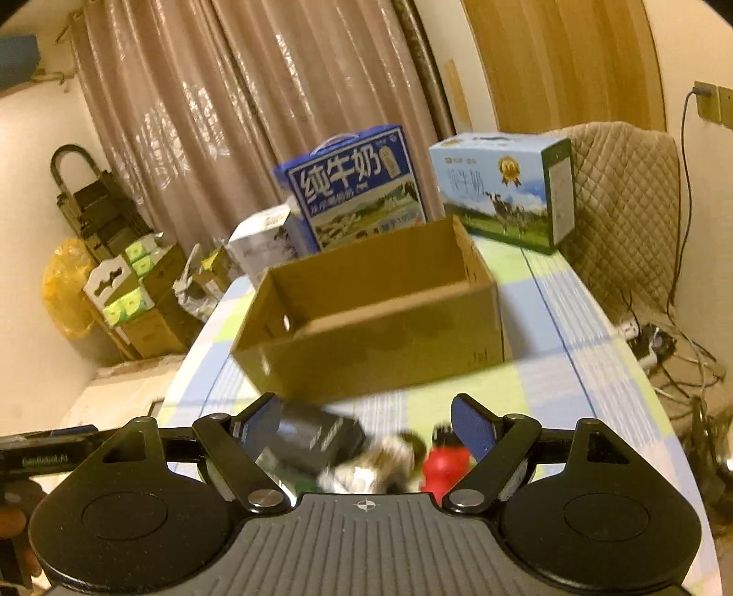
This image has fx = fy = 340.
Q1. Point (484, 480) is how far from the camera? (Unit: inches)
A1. 2.5in.

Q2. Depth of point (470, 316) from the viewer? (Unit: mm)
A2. 375mm.

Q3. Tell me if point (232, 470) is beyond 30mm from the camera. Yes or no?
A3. Yes.

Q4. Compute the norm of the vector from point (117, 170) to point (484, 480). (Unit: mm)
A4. 2390mm.

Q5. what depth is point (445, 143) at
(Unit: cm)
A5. 64.3cm.

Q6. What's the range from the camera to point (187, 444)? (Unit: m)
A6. 0.081m.

